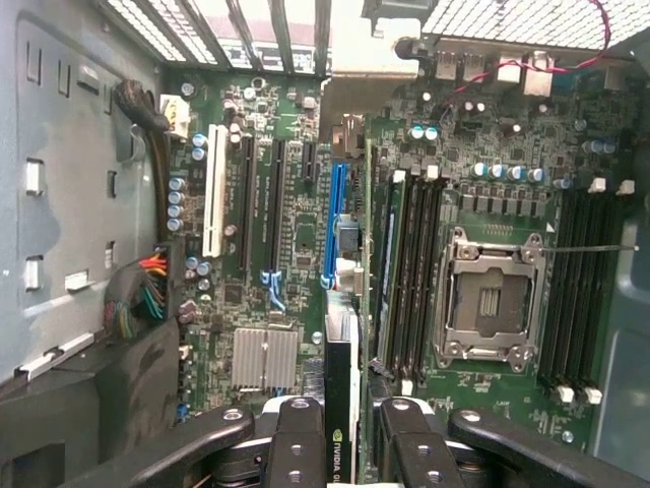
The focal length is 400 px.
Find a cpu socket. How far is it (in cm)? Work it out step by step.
Location: (491, 284)
Edge pixels: (484, 359), (493, 244)
Apparent span = √((493 - 484)² + (359 - 244)²) = 115 px
Real span ≈ 8.3 cm
Distance from the camera = focal length × real span / apparent span = 400 × 8.3 / 115 = 28.9 cm
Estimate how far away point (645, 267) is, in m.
0.267
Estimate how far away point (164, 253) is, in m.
0.256
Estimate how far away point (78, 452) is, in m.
0.164
